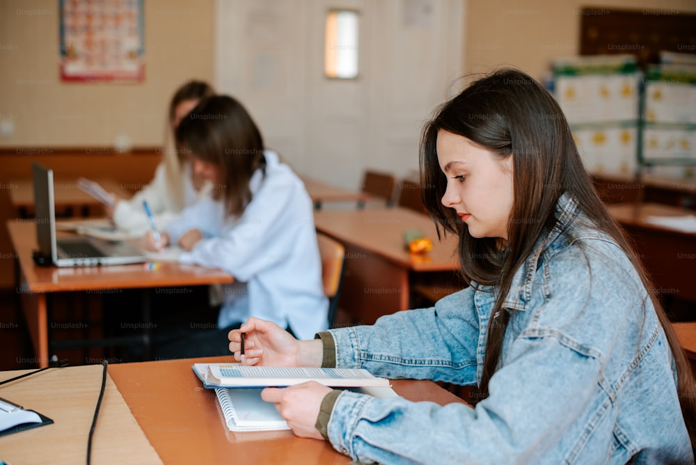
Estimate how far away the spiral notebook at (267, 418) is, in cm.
116.0
